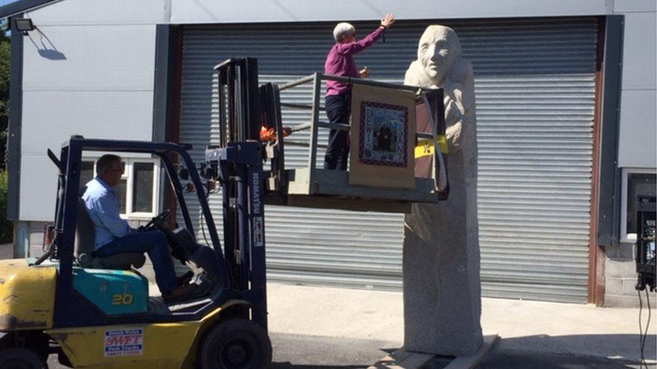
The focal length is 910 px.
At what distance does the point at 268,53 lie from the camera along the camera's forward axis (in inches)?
558

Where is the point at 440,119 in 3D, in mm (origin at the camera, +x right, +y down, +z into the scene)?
(1106, -644, 8984)

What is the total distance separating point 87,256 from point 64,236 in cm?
35

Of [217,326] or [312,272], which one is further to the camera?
[312,272]

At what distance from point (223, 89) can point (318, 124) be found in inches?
47.5

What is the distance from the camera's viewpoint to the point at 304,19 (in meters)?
13.7

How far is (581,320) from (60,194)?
7130mm

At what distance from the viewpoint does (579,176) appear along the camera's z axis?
42.4 feet

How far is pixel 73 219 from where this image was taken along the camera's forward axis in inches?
291

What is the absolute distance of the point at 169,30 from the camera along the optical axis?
1412 cm

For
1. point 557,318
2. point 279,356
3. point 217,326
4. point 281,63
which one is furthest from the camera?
point 281,63

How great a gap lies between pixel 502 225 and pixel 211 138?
4712 millimetres

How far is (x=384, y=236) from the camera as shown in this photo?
1371 cm

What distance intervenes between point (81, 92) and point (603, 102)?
7945mm

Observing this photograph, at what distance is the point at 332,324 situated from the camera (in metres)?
11.7

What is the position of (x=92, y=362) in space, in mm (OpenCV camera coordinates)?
(-1900, 1436, 7332)

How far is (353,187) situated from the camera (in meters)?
8.23

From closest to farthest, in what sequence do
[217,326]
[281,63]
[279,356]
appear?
[217,326] → [279,356] → [281,63]

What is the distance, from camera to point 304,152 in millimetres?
14070

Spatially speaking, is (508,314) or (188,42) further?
(188,42)

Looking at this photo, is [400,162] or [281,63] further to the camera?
[281,63]

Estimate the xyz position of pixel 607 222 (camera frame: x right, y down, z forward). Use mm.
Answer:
(3806, 523, 12422)

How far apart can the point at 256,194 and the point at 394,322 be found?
4.29 meters
